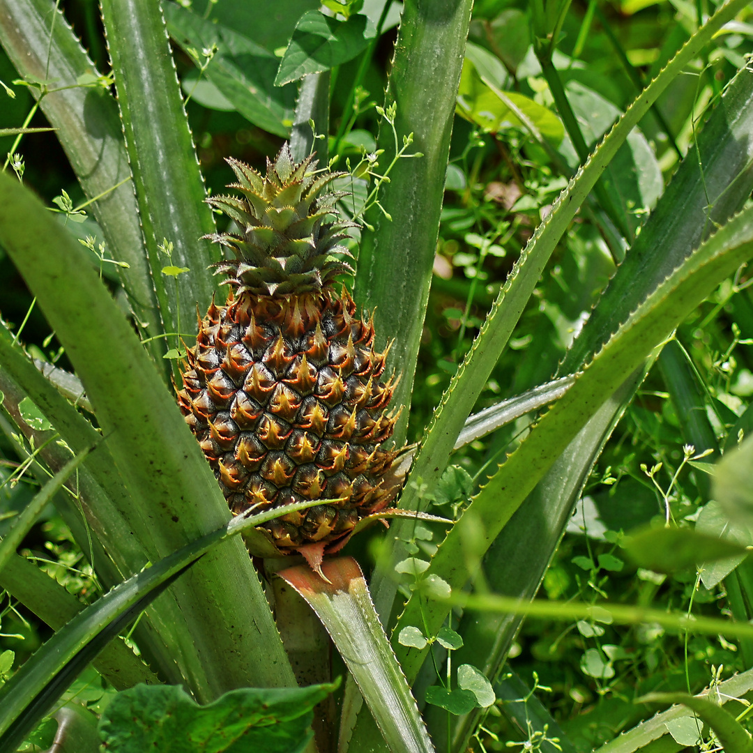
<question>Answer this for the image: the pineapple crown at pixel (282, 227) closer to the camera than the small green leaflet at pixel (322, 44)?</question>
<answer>Yes.</answer>
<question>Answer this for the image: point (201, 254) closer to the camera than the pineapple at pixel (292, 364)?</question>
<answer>No.</answer>
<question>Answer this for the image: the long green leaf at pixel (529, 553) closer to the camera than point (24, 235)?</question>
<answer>No.</answer>
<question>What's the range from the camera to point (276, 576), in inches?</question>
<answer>26.4</answer>
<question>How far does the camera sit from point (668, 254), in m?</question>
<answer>0.700</answer>
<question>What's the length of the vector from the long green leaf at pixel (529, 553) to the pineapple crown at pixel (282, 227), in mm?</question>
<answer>255</answer>
